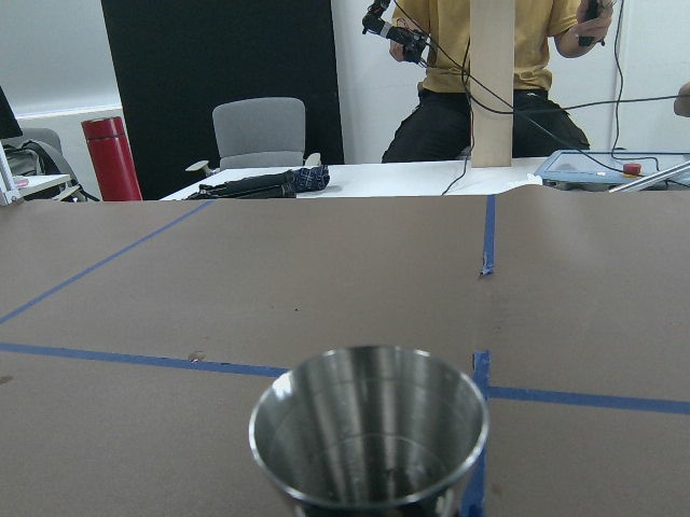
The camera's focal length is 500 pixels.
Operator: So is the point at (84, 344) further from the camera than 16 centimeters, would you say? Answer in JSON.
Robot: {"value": true}
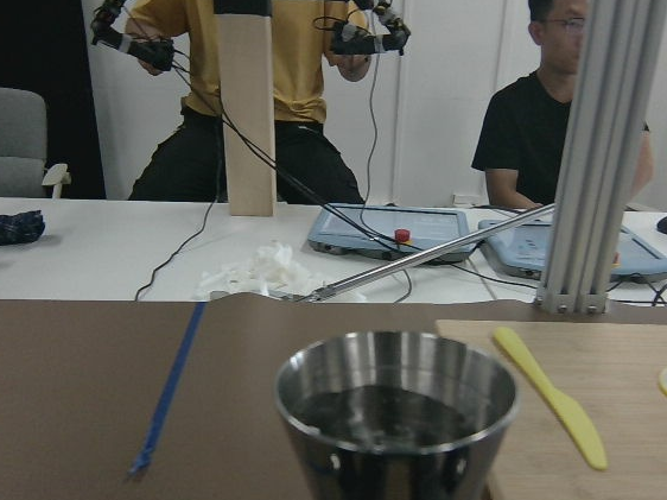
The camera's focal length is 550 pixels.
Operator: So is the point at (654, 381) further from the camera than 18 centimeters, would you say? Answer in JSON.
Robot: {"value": true}
